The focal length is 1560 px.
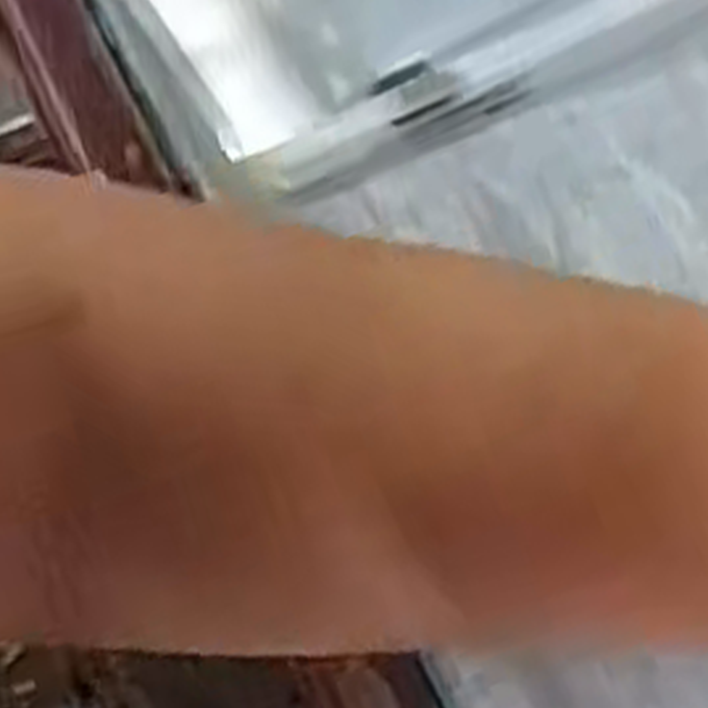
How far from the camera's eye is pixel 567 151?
387 millimetres

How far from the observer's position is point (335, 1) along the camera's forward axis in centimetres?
39.7

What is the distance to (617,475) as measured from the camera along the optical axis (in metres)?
0.250

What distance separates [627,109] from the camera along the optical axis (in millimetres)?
393

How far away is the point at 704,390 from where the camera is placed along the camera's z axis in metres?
0.256

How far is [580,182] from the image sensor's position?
382 millimetres

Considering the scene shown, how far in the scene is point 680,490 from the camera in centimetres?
25.2

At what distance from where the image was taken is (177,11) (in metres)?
0.412
